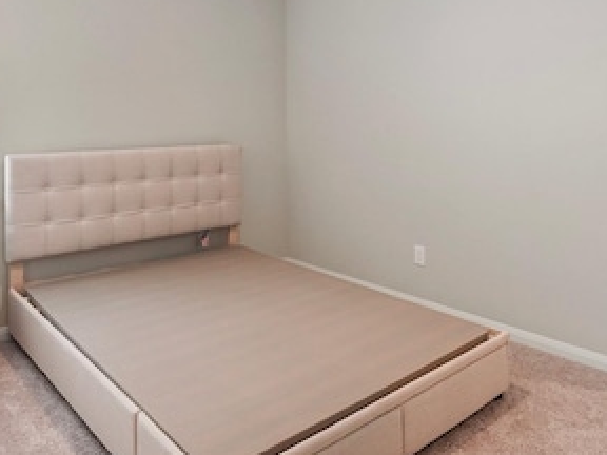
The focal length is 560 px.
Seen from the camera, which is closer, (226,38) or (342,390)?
(342,390)

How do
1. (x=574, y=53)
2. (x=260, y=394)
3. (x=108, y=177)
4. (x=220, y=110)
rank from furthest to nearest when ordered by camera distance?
(x=220, y=110) > (x=108, y=177) > (x=574, y=53) > (x=260, y=394)

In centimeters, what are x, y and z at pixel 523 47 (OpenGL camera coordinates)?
(121, 102, -302)

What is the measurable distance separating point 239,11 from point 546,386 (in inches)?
121

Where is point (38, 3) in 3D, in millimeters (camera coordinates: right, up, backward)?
(-1560, 1330, -3045)

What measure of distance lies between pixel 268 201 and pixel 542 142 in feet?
7.16

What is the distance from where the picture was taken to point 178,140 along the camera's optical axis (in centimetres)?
383

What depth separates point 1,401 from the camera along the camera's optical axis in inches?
105

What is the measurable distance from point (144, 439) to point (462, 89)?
2.54 meters

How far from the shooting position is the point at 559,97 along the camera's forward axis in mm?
2947

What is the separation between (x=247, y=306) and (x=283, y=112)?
2.09 meters

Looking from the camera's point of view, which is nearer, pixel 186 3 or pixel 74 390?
pixel 74 390

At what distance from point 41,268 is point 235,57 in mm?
1968

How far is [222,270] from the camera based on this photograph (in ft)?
11.5

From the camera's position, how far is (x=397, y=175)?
3825 mm

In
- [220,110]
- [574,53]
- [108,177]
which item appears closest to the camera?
[574,53]

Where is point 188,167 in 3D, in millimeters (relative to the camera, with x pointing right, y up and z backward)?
(-788, 441, -3775)

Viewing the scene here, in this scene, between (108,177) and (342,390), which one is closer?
(342,390)

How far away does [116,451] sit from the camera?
2111mm

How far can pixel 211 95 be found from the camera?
13.0 ft

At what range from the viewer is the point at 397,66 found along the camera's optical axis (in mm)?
3660

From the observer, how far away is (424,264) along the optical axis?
380 cm

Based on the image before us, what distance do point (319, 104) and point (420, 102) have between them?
0.93 m
